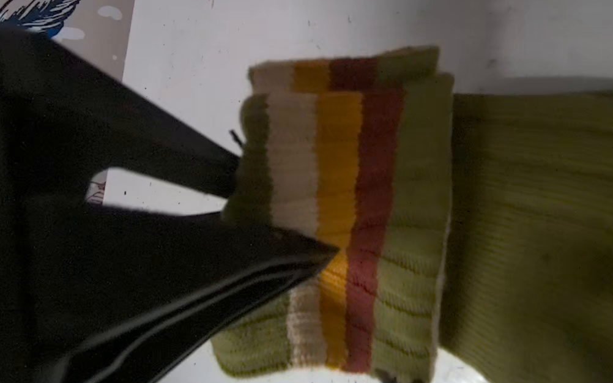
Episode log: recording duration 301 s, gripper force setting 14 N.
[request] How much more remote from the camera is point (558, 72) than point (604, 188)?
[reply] 20 mm
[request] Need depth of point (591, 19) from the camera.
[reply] 103 mm
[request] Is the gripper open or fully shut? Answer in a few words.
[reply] It is open
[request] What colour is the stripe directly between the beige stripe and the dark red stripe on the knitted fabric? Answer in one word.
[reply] Yellow
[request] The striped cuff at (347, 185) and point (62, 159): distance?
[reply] 58 mm
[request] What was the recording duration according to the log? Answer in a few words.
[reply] 301 s
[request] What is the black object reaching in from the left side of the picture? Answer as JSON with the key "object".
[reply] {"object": "gripper"}
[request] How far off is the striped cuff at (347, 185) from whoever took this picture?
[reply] 107 mm
